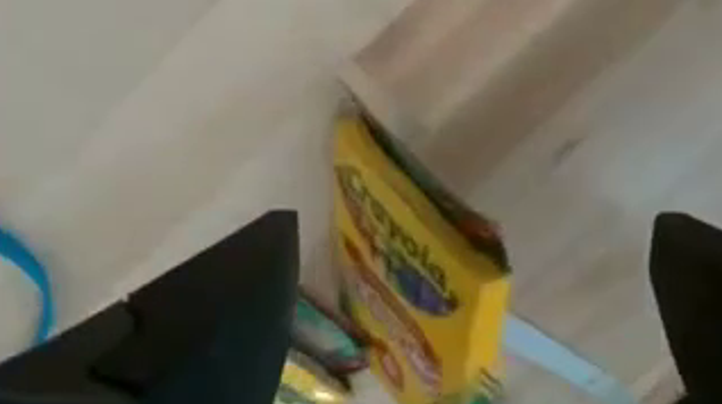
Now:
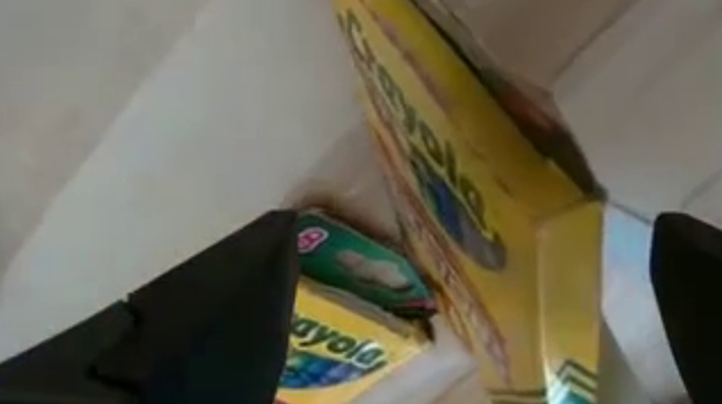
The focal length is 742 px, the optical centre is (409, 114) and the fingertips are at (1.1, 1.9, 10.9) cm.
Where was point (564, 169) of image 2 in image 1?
[491, 257]
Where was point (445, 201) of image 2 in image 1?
[411, 279]
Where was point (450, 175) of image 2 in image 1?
[422, 263]
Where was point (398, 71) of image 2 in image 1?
[389, 201]
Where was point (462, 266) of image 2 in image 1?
[412, 319]
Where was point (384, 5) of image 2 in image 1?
[375, 161]
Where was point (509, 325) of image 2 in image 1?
[446, 351]
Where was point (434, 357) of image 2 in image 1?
out of view
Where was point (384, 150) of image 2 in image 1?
[352, 251]
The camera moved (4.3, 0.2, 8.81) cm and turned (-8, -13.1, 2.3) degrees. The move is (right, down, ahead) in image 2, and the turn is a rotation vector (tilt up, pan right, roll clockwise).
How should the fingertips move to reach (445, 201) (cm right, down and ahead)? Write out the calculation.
Match in image 1: (411, 279)
Lens distortion: small
Without the rotation = (411, 279) rotated by (8, 13.1, -2.3) degrees = (587, 172)
Disparity in x = 587 − 445 = 142 px
Pixels from centre = 587 − 409 = 178 px
Depth = (focal length × move right − pixels from centre × move ahead) / disparity = (742 × 4.3 − 178 × 8.81) / 142 = (3190.6 − 1568.18) / 142 = 1622.42 / 142 = 11.4 cm
Right of the camera = (x − centre x) × depth / focal length = (445 − 409) × 11.4 / 742 = 0.6 cm
Down from the camera = (y − centre y) × depth / focal length = (201 − 114) × 11.4 / 742 = 1.3 cm
From the fingertips = (right, down, depth) − fingertips = (0.6, 1.3, 11.4) − (1.1, 1.9, 10.9) = (-0.5, -0.6, 0.5) cm
Between the fingers? maybe
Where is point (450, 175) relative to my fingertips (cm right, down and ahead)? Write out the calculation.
Match in image 1: (422, 263)
Lens distortion: small
Without the rotation = (422, 263) rotated by (8, 13.1, -2.3) degrees = (598, 156)
Disparity in x = 598 − 450 = 148 px
Pixels from centre = 598 − 409 = 189 px
Depth = (focal length × move right − pixels from centre × move ahead) / disparity = (742 × 4.3 − 189 × 8.81) / 148 = (3190.6 − 1665.09) / 148 = 1525.51 / 148 = 10.3 cm
Right of the camera = (x − centre x) × depth / focal length = (450 − 409) × 10.3 / 742 = 0.6 cm
Down from the camera = (y − centre y) × depth / focal length = (175 − 114) × 10.3 / 742 = 0.8 cm
From the fingertips = (right, down, depth) − fingertips = (0.6, 0.8, 10.3) − (1.1, 1.9, 10.9) = (-0.5, -1.1, -0.6) cm
Between the fingers? maybe
